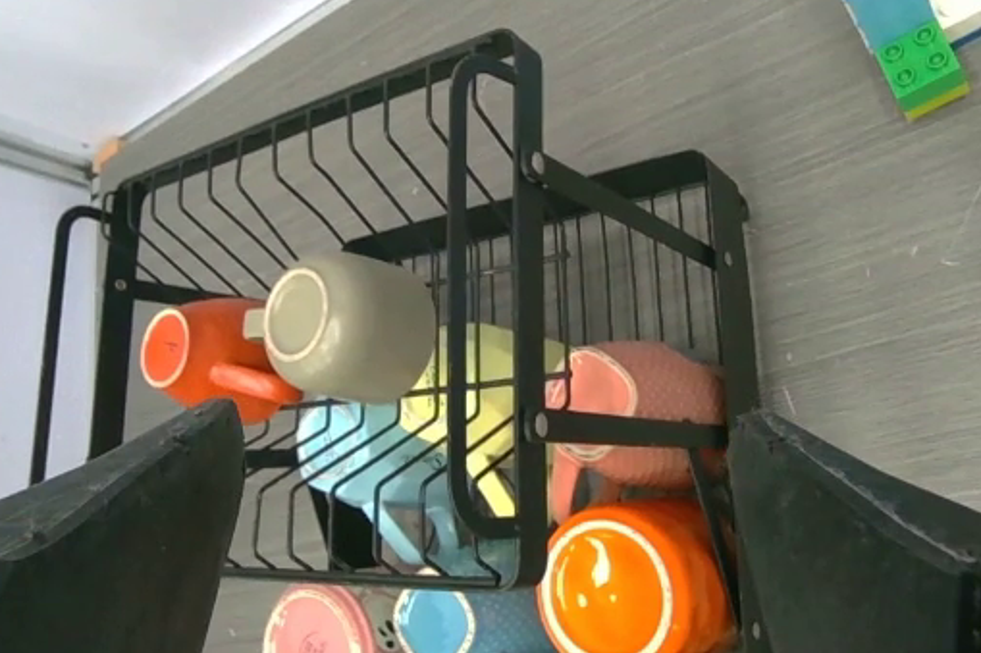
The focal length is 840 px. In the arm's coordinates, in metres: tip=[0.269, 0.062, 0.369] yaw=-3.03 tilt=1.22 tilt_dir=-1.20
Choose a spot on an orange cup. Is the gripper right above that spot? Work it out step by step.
Orange cup: pixel (633, 590)
Going straight down, the gripper lands at: (892, 498)
Gap right in the picture: about -0.097 m
Gap up in the picture: about -0.042 m
Picture right, in the arm's axes = (cos(yaw), sin(yaw)) = (cos(-3.03), sin(-3.03)) = (-0.994, -0.111)
Picture up, in the arm's axes = (-sin(yaw), cos(yaw)) = (0.111, -0.994)
Move = gap right * picture right + gap up * picture up = -0.097 * (-0.994, -0.111) + (-0.042) * (0.111, -0.994) = (0.092, 0.053) m
Target = tip + move = (0.269, 0.062) + (0.092, 0.053) = (0.361, 0.115) m
Length of the move = sqrt(0.092^2 + 0.053^2) = 0.106 m
Lined up (within 0.02 m)? 0.106 >= 0.02, so no
